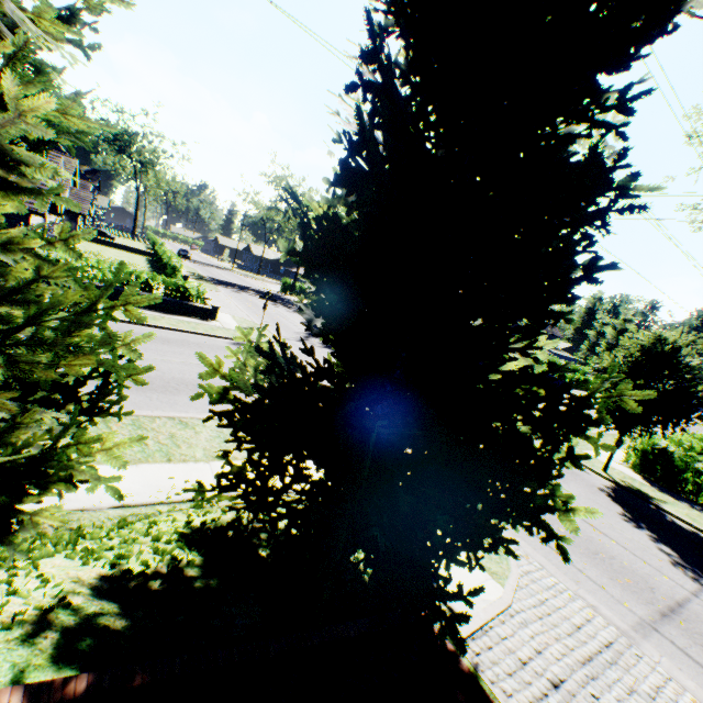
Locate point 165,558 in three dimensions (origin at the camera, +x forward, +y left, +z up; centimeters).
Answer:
(457, 242, -269)

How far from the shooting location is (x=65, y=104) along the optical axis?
7.89 feet

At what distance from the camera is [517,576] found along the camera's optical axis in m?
6.64

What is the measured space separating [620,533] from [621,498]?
11.5 feet

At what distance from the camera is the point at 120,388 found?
3.62 metres

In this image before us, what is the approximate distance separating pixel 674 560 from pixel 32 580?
1344 cm

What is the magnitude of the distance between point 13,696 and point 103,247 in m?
48.9

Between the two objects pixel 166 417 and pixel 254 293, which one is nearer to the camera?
pixel 166 417

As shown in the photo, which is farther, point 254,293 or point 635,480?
point 254,293

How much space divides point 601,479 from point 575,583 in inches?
347

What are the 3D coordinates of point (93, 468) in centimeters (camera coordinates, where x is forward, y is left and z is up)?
(399, 293, -133)

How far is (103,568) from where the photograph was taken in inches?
155

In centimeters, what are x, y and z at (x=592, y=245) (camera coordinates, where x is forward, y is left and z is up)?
(367, -251, 111)

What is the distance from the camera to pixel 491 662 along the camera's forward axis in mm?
4855

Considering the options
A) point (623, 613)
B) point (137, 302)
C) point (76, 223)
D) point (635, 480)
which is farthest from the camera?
point (76, 223)

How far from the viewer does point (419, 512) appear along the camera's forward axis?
152 inches

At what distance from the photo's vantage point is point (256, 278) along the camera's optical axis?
7038 centimetres

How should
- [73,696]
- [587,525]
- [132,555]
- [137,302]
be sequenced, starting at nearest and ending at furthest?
1. [137,302]
2. [73,696]
3. [132,555]
4. [587,525]

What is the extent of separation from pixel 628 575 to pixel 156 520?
32.5ft

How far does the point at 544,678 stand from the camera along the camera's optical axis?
4.84 meters

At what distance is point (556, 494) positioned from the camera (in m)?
3.69

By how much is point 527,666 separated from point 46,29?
339 inches

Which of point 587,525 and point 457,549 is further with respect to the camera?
point 587,525
